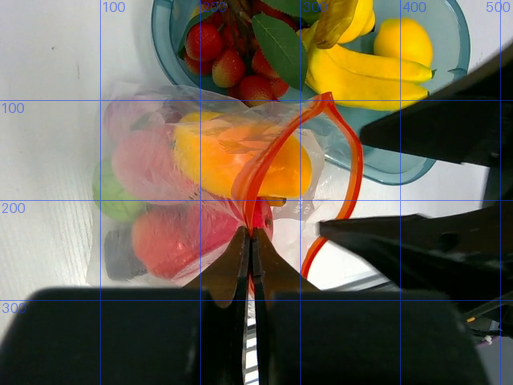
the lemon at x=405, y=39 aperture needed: 7.0 cm
